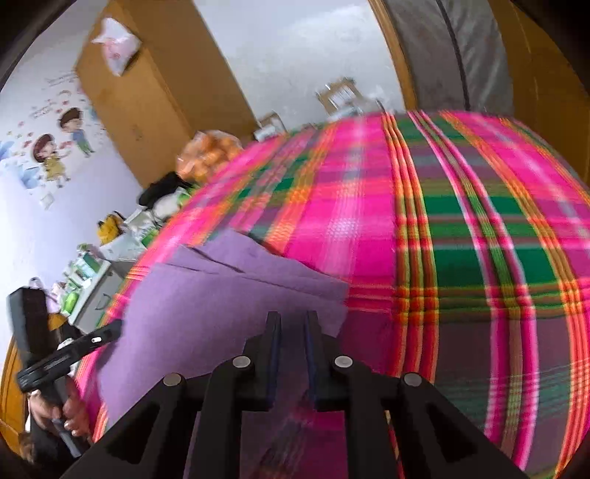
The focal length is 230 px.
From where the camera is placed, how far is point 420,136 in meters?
0.289

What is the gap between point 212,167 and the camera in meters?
0.787

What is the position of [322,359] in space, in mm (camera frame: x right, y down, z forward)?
(11, 38, 80)

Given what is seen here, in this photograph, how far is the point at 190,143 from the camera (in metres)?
0.805

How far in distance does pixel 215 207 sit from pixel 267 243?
0.181 meters

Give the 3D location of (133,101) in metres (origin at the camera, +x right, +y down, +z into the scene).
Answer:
(-0.891, -0.876, 0.787)

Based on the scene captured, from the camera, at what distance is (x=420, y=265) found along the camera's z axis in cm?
14.6

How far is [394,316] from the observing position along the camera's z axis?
130 mm

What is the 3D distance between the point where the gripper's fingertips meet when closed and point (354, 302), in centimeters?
4.6

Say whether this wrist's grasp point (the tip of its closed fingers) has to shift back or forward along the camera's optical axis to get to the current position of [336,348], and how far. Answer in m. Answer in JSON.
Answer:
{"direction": "back", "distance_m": 0.043}

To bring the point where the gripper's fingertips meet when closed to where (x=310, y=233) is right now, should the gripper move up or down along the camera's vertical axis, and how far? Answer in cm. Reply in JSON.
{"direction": "up", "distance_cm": 6.1}

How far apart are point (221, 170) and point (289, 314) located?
511mm

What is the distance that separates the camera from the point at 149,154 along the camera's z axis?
1.085 metres

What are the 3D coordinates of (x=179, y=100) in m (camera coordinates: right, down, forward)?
(-0.556, -0.781, 0.803)

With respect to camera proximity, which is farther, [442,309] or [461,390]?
[442,309]

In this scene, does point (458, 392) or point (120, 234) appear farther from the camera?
point (120, 234)

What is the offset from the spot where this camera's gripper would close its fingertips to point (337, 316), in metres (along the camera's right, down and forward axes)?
(0.026, -0.001, 0.005)

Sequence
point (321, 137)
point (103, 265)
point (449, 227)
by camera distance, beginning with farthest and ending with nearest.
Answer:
point (103, 265) → point (321, 137) → point (449, 227)

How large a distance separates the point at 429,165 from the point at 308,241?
182 millimetres

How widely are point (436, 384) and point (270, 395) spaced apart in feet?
0.302

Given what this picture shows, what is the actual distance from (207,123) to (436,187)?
1.188 metres

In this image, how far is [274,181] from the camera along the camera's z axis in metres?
0.335

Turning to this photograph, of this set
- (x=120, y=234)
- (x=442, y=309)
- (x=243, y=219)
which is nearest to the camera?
(x=442, y=309)

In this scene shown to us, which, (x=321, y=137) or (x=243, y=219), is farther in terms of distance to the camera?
(x=321, y=137)

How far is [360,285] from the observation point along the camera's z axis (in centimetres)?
15.5

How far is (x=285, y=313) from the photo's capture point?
131 mm

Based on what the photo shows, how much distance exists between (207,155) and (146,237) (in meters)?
0.389
